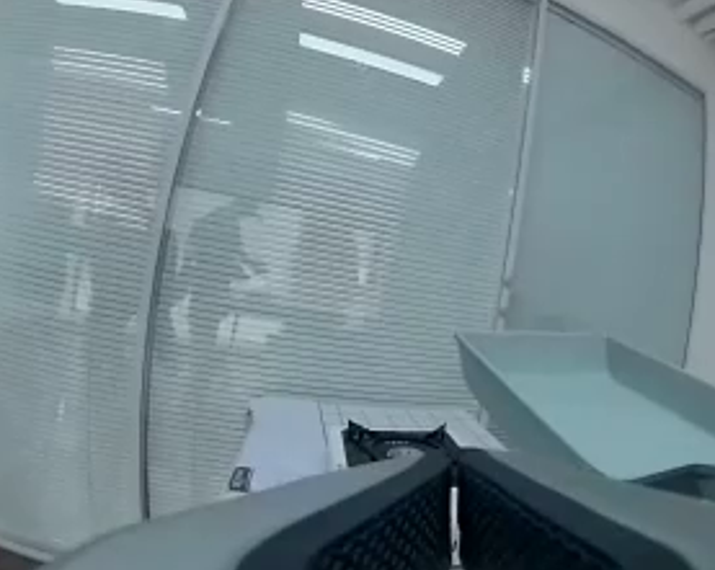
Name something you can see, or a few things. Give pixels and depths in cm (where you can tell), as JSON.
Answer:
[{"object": "stove", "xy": [393, 444], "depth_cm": 69.2}, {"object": "pan", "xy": [623, 408]}]

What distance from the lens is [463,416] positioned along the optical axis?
3.625 ft

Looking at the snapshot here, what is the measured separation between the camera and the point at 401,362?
1197 millimetres

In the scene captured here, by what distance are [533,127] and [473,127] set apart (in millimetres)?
238

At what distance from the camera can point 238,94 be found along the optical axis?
108.8 centimetres

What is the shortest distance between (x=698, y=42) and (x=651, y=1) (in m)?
0.380

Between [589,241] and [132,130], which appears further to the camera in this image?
[589,241]

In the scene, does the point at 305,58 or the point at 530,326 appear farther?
the point at 530,326

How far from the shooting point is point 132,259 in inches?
42.21

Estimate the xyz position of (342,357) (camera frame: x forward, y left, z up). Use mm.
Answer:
(1172, 49, -214)

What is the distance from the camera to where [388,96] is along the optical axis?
1.142 meters

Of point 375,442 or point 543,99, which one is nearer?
point 375,442

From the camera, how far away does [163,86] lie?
3.440 feet

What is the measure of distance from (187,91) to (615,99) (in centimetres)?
156.4

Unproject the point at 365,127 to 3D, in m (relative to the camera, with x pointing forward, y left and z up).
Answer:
(1.140, -0.010, 0.475)

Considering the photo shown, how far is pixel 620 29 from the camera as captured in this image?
1.227m

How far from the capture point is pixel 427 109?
1159 mm

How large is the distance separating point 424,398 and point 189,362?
0.704 m
